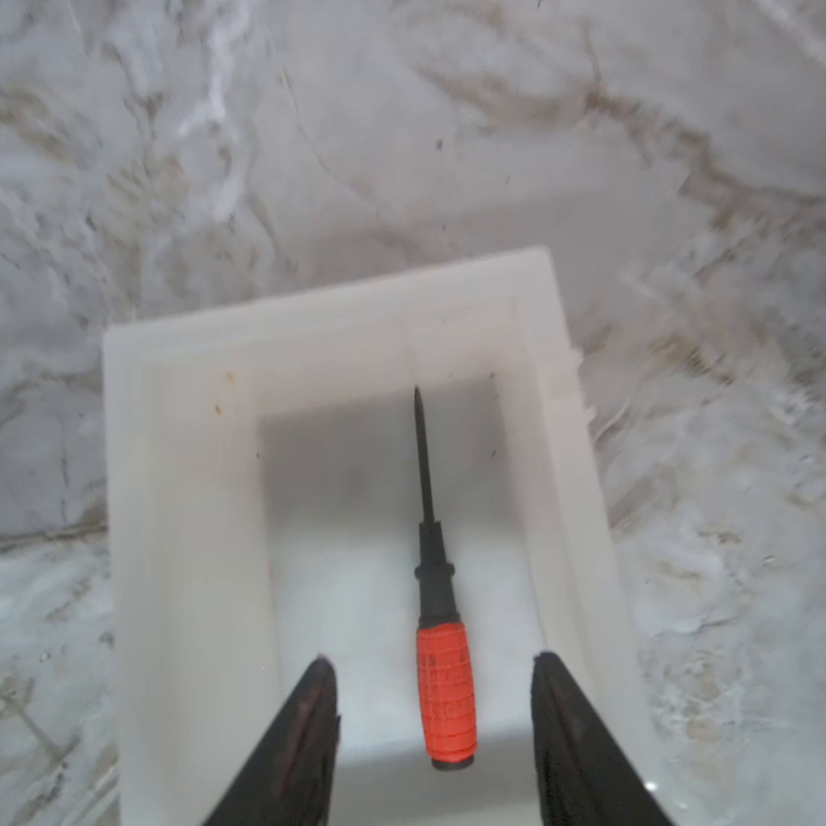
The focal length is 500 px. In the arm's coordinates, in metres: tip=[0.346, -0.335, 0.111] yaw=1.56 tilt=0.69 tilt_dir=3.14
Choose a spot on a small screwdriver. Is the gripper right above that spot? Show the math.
Small screwdriver: at (431, 576)
Where the gripper would land: (439, 596)
Gap right in the image ≈ -0.002 m
Gap up in the image ≈ 0.006 m
Image right, in the arm's axes = (cos(yaw), sin(yaw)) = (cos(1.56), sin(1.56)) = (0.011, 1.000)
Image up, in the arm's axes = (-sin(yaw), cos(yaw)) = (-1.000, 0.011)
Move = gap right · image right + gap up · image up = -0.002 · (0.011, 1.000) + 0.006 · (-1.000, 0.011) = (-0.006, -0.002) m
Target = tip + move = (0.346, -0.335) + (-0.006, -0.002) = (0.340, -0.337) m
Distance to move = √((-0.006)² + (-0.002)²) = 0.006 m
Lined up (within 0.02 m)? 0.006 < 0.02, so yes
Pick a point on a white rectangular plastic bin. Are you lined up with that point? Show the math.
White rectangular plastic bin: at (187, 477)
Where the gripper would land: (439, 596)
Gap right in the image ≈ -0.072 m
Gap up in the image ≈ 0.038 m
Image right, in the arm's axes = (cos(yaw), sin(yaw)) = (cos(1.56), sin(1.56)) = (0.011, 1.000)
Image up, in the arm's axes = (-sin(yaw), cos(yaw)) = (-1.000, 0.011)
Move = gap right · image right + gap up · image up = -0.072 · (0.011, 1.000) + 0.038 · (-1.000, 0.011) = (-0.039, -0.072) m
Target = tip + move = (0.346, -0.335) + (-0.039, -0.072) = (0.307, -0.407) m
Distance to move = √((-0.039)² + (-0.072)²) = 0.082 m
Lined up (within 0.02 m)? 0.082 ≥ 0.02, so no
